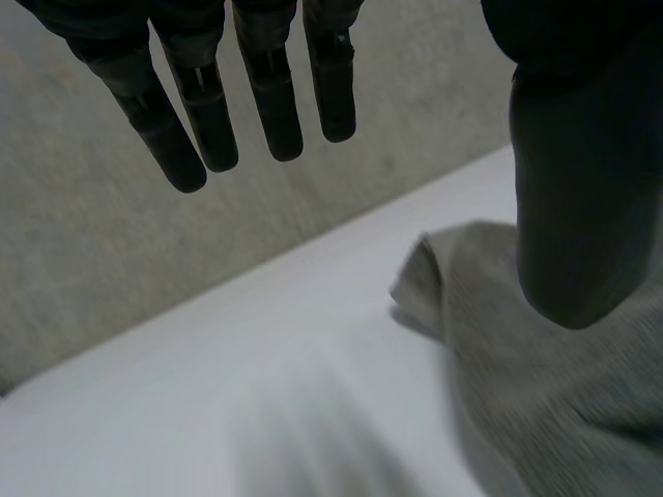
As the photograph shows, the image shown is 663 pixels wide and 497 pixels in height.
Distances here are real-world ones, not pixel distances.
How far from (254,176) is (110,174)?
229 millimetres

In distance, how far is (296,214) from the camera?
76.5 cm

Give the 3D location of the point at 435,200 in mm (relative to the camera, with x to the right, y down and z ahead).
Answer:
(186, -93, 732)

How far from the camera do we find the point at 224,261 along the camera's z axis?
0.73 m

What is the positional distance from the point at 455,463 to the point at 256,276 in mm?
515

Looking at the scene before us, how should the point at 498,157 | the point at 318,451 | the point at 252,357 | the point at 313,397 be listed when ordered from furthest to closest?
the point at 498,157 > the point at 252,357 > the point at 313,397 > the point at 318,451

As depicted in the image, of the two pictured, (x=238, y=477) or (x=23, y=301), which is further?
(x=23, y=301)

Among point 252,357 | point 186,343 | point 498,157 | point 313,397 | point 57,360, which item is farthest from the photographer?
point 498,157

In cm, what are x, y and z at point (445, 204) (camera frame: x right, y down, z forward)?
(19.2, -8.1, 68.9)

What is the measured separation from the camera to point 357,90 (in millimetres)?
758

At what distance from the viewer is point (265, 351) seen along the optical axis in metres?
0.45

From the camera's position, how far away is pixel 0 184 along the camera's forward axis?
0.60 metres

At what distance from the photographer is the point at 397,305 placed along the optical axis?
0.43 m

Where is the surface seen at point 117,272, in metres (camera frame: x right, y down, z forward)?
(-0.359, 0.035, 0.676)

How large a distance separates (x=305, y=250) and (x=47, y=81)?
0.47 m

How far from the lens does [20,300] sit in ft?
2.09

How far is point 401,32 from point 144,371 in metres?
0.72

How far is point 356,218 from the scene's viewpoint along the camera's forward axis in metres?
0.80

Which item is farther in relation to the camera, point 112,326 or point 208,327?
point 112,326

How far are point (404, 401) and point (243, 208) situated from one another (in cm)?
51.1

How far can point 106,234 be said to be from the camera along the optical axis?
0.66 m

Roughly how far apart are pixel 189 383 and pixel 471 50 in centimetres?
80.7

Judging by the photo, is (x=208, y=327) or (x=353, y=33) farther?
(x=353, y=33)
